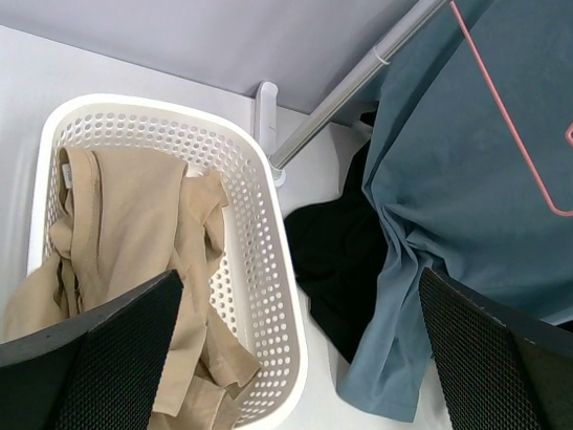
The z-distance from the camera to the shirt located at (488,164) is 50.5 cm.
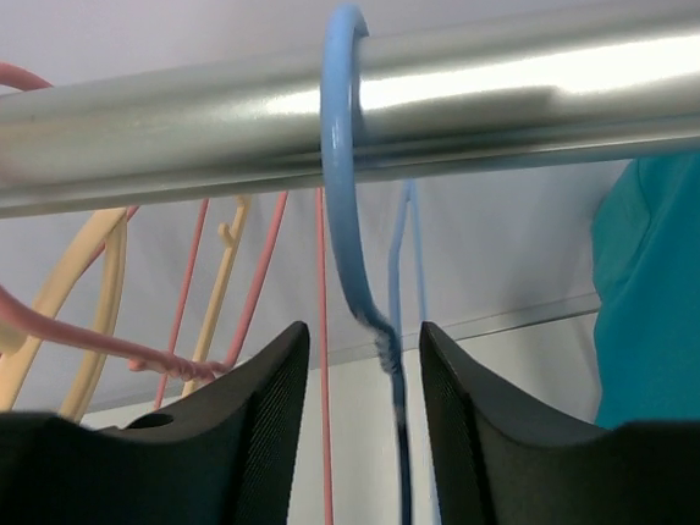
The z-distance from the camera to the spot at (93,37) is 29.0 cm.
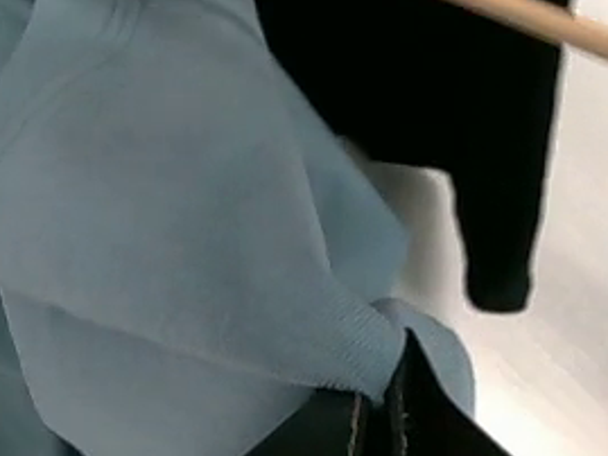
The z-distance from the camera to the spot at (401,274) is 43.5 cm.
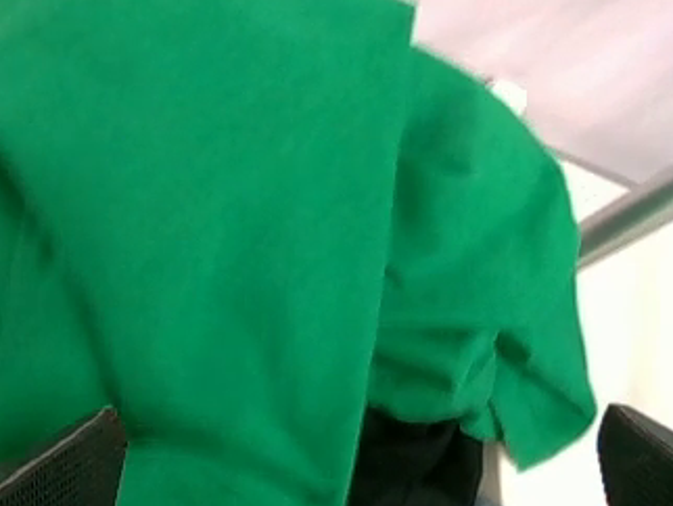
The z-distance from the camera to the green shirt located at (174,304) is 21.3 cm.
